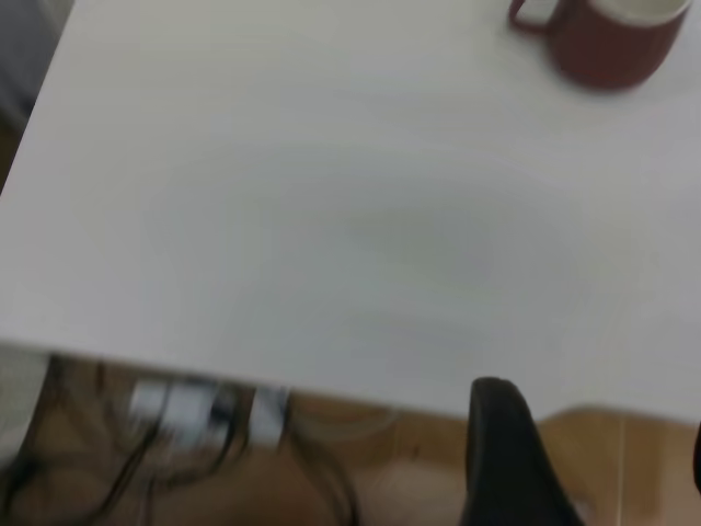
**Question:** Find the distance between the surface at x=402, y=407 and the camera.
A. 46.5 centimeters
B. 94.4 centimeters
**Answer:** A

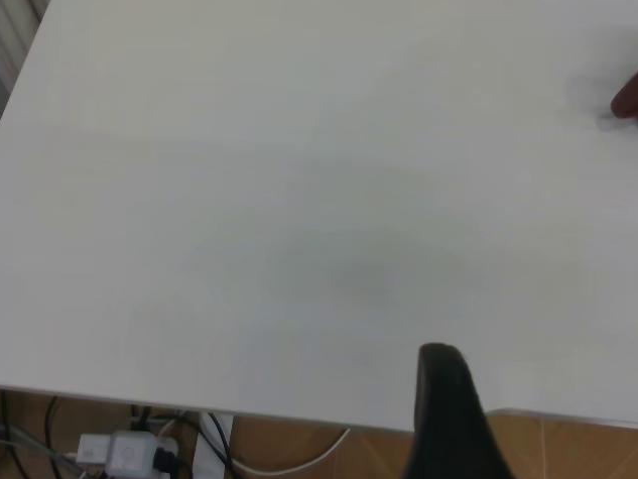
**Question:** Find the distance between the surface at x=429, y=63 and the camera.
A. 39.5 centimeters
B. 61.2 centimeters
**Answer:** B

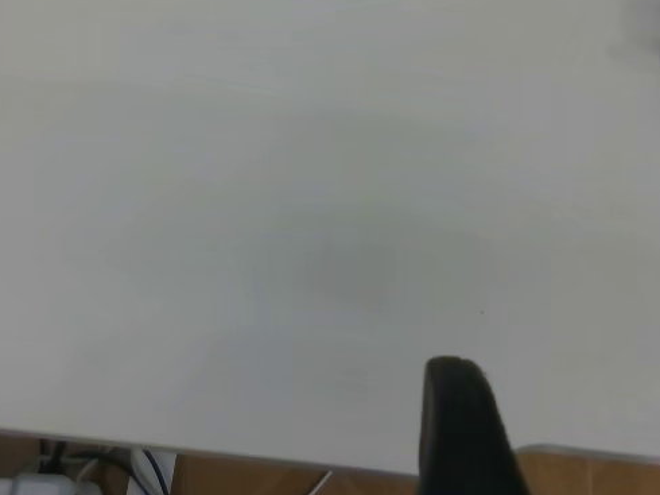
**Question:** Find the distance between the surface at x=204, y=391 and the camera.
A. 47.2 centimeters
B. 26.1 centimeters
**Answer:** A

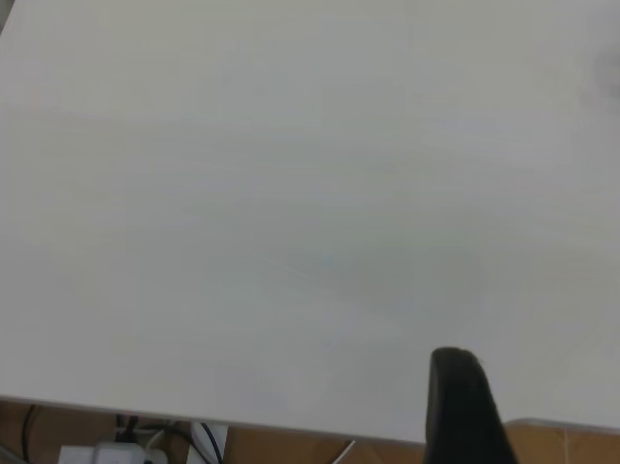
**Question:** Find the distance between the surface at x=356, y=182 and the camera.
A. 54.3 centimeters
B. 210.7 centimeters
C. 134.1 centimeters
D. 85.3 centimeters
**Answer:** A

